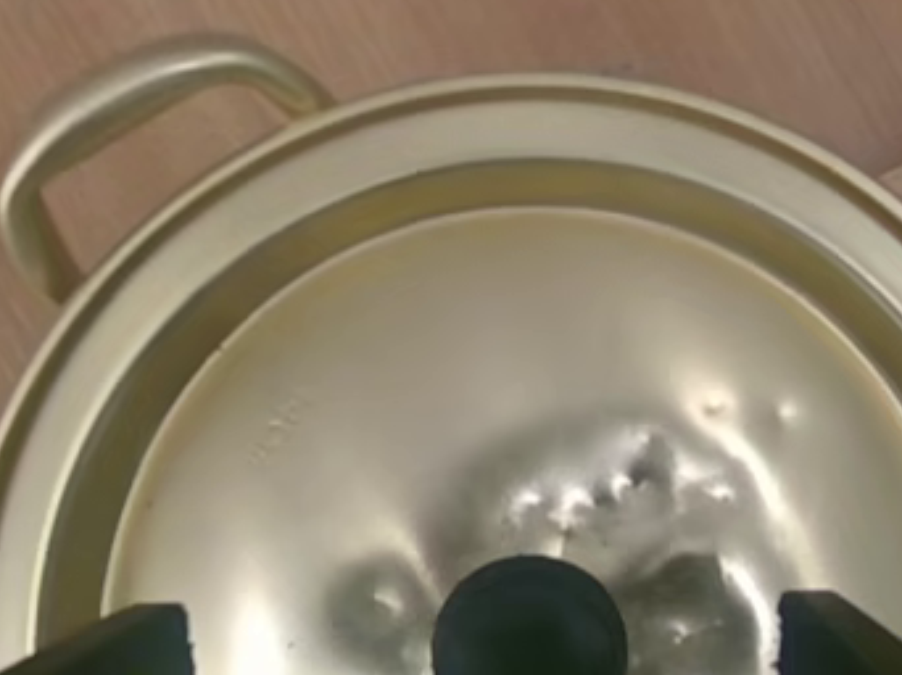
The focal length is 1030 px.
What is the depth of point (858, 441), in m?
0.16
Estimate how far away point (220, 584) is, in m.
0.15
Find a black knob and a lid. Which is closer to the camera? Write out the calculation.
Black knob: pixel (528, 636), depth ≈ 14.3 cm
Lid: pixel (594, 325), depth ≈ 16.4 cm
Comparison: 14.3 < 16.4
Closer: black knob
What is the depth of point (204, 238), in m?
0.15
